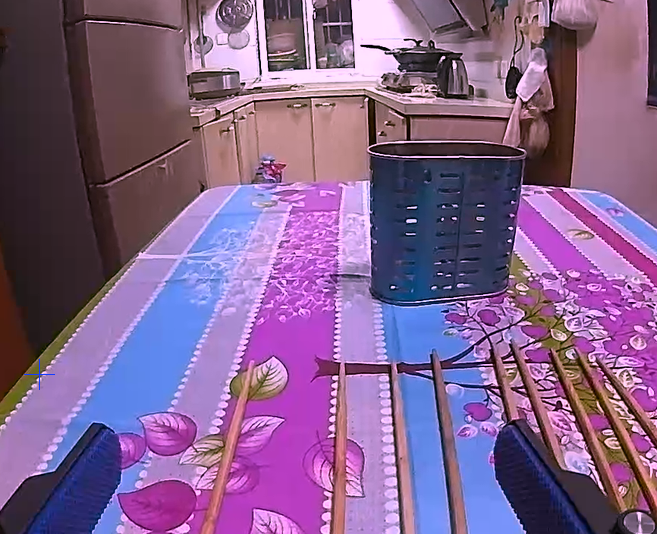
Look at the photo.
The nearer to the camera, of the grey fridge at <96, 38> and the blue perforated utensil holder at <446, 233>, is the blue perforated utensil holder.
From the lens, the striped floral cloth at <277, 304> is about 0.449 m away.
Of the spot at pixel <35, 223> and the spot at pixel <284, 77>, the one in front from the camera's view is the spot at pixel <35, 223>.
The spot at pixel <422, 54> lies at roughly 2.166 m from the camera.
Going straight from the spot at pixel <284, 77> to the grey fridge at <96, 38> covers 2.857 m.
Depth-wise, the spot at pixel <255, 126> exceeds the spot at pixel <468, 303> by 2.650 m.
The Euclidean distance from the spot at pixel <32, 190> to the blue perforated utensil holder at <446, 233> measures 0.893 m.
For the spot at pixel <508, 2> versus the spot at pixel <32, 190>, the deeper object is the spot at pixel <508, 2>.
